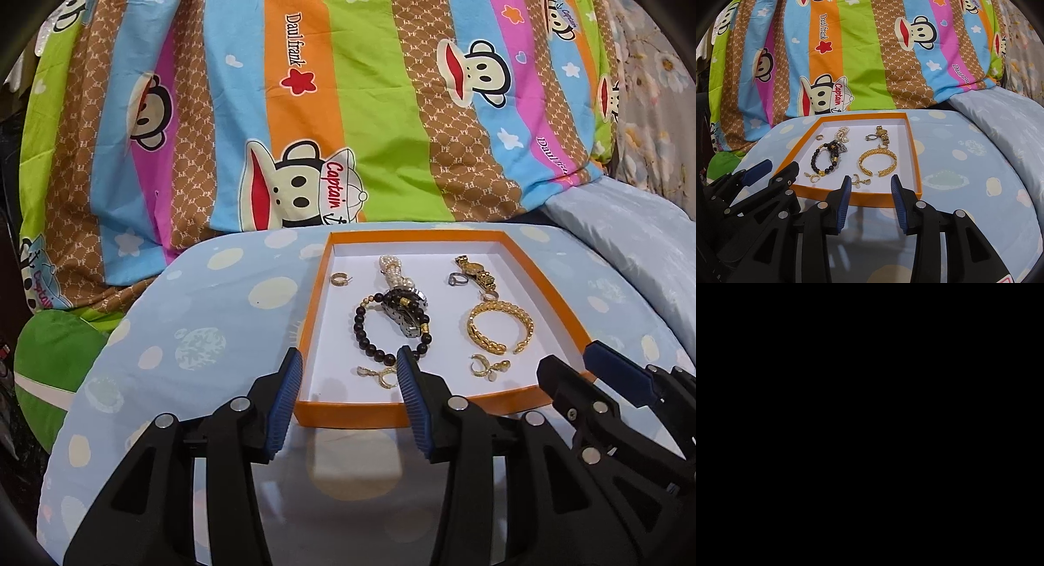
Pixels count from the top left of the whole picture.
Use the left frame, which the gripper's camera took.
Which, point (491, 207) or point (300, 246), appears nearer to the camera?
point (300, 246)

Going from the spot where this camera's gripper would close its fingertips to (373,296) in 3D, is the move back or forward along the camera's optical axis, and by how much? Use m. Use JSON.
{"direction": "forward", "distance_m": 0.092}

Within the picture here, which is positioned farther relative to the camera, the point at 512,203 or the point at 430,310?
the point at 512,203

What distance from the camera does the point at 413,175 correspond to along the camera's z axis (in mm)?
433

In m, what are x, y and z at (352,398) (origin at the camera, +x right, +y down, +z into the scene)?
(0.003, 0.074, 0.160)

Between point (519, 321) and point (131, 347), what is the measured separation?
370mm

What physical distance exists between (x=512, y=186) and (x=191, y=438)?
1.632 ft

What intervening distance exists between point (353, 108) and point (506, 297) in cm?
39.7

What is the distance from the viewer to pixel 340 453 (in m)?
0.13

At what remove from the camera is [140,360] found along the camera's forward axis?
18.8 centimetres

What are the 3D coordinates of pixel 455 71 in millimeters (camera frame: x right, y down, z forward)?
(228, -450, 405)

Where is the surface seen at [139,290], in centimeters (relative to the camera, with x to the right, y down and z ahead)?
(-40.1, 1.5, 40.2)

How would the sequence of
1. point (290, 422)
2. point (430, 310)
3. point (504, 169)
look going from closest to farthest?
1. point (290, 422)
2. point (430, 310)
3. point (504, 169)

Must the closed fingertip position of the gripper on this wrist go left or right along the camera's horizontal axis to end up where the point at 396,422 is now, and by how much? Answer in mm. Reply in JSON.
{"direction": "right", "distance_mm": 28}

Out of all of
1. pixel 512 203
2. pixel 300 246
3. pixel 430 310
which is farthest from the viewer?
pixel 512 203

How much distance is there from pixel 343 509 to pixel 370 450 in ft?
0.13

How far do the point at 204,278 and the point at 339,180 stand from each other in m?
0.27

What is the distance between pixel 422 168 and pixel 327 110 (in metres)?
0.20

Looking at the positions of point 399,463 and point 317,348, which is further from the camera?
point 317,348

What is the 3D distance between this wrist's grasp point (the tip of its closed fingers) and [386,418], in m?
0.04

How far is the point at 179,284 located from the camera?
289 millimetres

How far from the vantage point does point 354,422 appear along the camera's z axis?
0.14 metres

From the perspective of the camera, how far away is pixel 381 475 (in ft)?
0.38

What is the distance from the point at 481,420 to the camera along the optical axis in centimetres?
6.6

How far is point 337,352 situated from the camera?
0.19 m

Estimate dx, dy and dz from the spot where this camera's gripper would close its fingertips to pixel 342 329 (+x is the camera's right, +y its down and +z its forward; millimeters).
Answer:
(-4, 3, 81)

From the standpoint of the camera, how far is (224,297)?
258 millimetres
